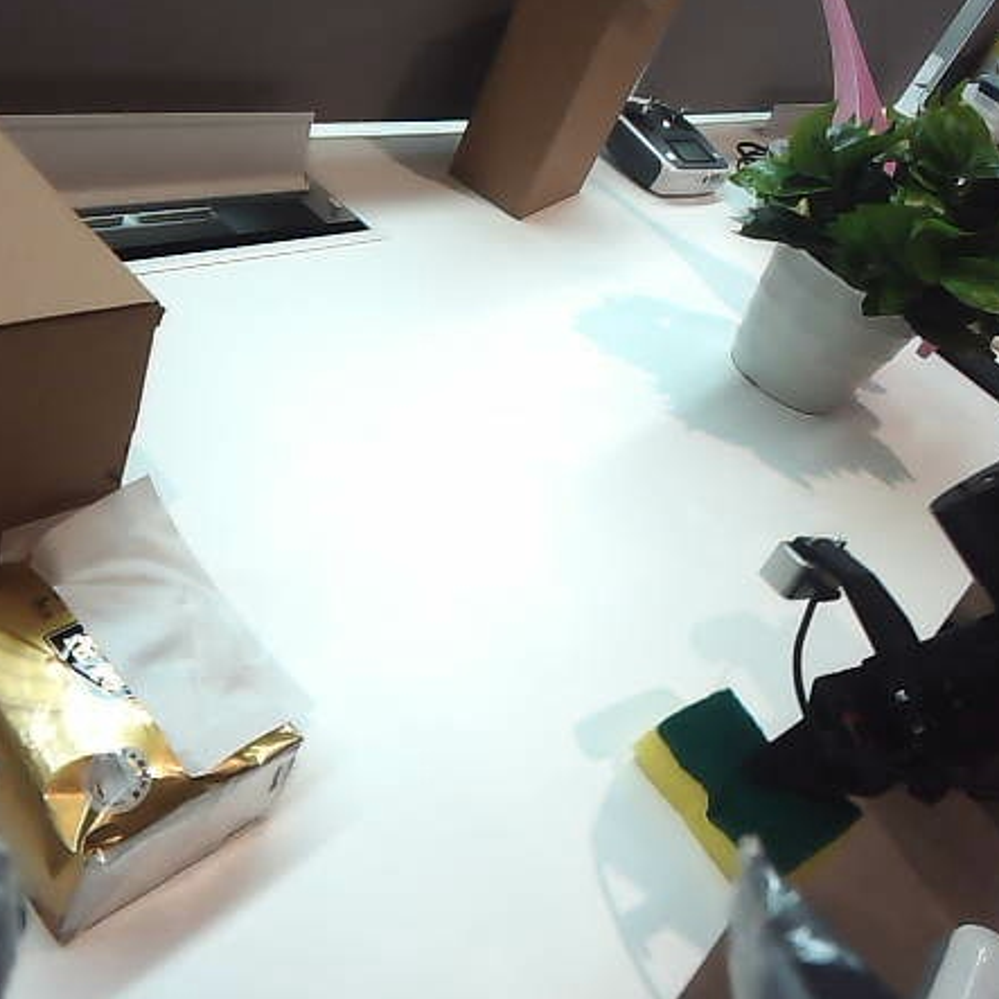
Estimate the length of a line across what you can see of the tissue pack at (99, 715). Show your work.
Actual size ≈ 14.0 cm
Edge pixels: (3, 566), (192, 860)
Apparent size = √((192 − 3)² + (860 − 566)²) = 350 px
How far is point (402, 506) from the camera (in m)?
0.641
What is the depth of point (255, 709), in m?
0.424
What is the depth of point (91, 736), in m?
0.374
